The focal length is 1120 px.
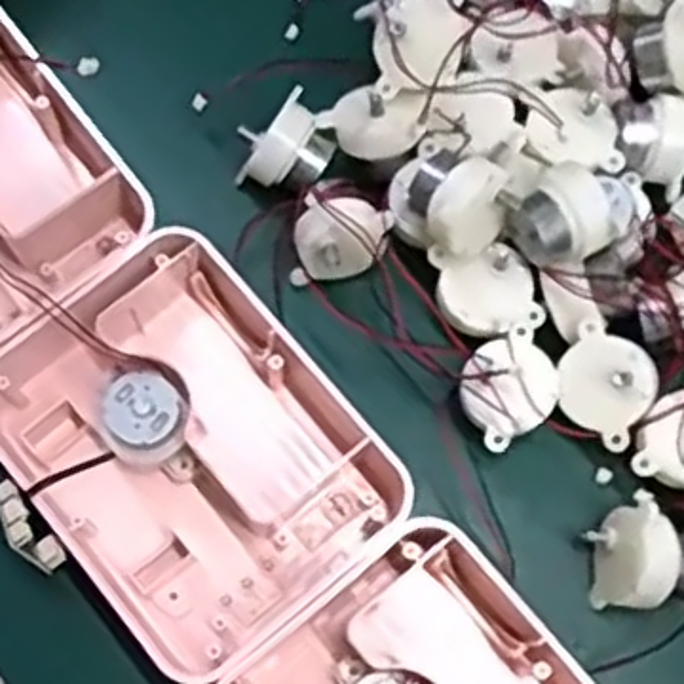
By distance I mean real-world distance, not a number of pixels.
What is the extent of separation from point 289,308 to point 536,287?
0.300 ft

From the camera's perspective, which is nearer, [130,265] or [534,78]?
[130,265]

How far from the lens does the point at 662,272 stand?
1.341 ft

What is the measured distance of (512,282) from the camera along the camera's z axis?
1.287ft

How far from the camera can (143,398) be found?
1.183 feet

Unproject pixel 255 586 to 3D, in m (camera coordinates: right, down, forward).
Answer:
(-0.030, 0.083, 0.378)

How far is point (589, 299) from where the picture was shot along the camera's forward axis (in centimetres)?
38.8

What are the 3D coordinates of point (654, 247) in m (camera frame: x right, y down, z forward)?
(0.111, -0.033, 0.409)

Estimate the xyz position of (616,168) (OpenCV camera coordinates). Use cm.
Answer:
(9.7, -6.2, 40.8)

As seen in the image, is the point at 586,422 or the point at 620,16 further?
the point at 620,16

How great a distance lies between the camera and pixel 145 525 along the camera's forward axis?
15.20 inches

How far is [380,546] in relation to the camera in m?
0.35

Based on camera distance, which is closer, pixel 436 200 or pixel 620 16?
pixel 436 200

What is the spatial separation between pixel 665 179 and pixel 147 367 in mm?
199

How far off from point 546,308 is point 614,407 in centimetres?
4.1

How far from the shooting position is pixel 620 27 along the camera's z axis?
41.8 cm

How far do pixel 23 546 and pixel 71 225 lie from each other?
11.3cm

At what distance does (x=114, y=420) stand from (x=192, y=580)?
0.06 m

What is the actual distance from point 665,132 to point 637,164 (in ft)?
0.05

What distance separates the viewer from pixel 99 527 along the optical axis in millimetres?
377

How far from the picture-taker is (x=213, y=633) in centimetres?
37.5
